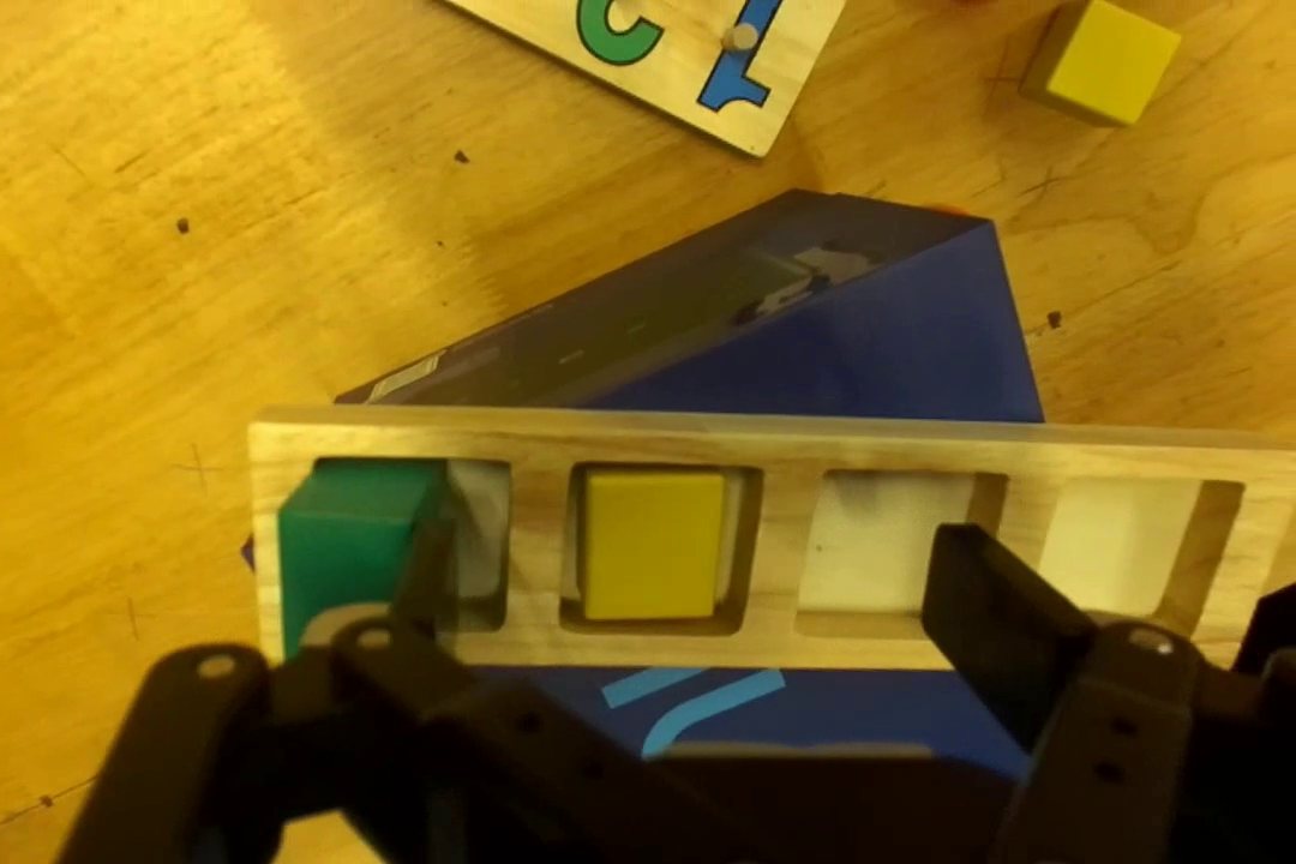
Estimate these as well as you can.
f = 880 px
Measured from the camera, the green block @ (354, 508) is 15.2 cm away.
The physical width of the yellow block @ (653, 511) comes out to 2.8 cm.
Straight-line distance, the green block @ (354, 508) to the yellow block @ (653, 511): 5.7 cm.
